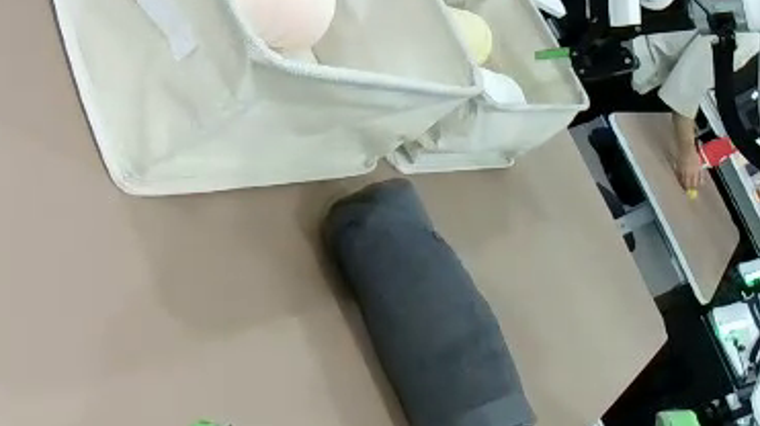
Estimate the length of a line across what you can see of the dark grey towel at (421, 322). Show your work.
Physical size ≈ 8.2 cm
Endpoints: (376, 343), (480, 295)
Apparent size = √((480 − 376)² + (343 − 295)²) = 115 px
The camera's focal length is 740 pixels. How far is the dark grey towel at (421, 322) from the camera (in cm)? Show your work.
Depth = focal length × physical size / apparent size = 740 × 8.2 / 115 = 52.8 cm
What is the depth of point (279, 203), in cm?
53.2
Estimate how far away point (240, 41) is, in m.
0.36
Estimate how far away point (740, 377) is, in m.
1.93
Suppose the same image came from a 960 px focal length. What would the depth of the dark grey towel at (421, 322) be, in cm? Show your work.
Depth = focal length × physical size / apparent size = 960 × 8.2 / 115 = 68.5 cm
